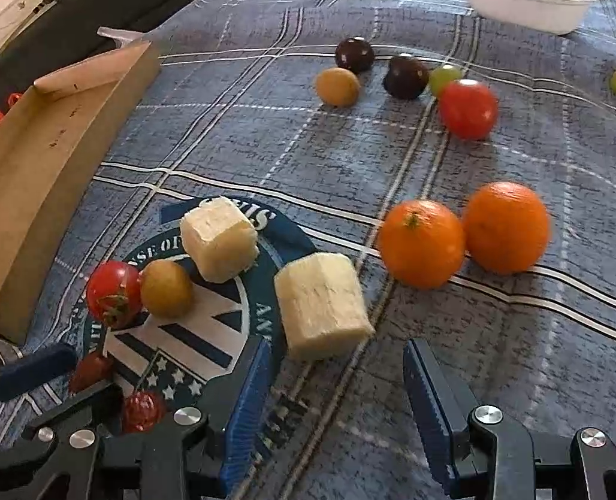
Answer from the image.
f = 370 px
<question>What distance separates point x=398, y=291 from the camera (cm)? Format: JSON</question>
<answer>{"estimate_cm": 14.8}</answer>
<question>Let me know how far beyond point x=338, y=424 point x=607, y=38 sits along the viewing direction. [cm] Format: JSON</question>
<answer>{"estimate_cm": 9.4}</answer>
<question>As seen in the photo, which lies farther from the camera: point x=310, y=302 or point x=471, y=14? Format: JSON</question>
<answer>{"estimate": "point x=471, y=14"}</answer>
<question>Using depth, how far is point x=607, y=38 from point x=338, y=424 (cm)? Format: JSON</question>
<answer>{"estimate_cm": 39.0}</answer>
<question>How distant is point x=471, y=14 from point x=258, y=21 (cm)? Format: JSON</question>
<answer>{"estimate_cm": 20.5}</answer>
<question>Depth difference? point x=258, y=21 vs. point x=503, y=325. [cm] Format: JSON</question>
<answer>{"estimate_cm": 18.3}</answer>
